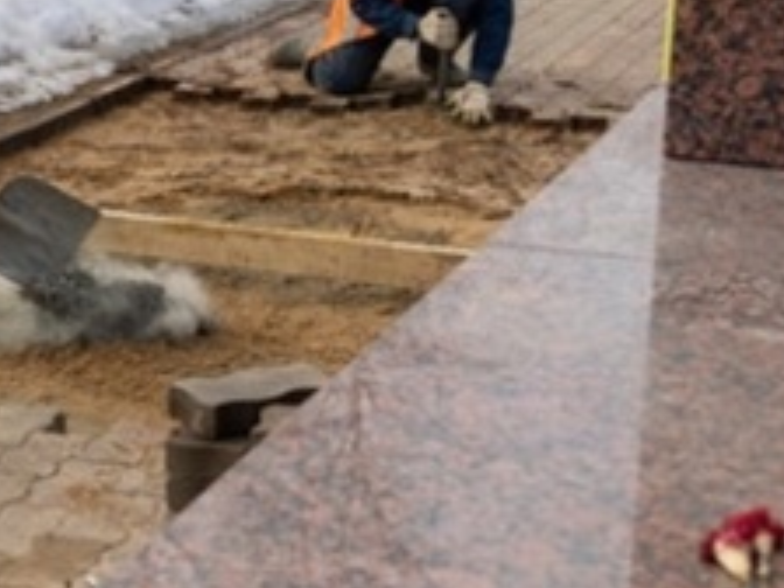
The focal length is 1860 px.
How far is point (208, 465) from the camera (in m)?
3.70
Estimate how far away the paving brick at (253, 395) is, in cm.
371.9
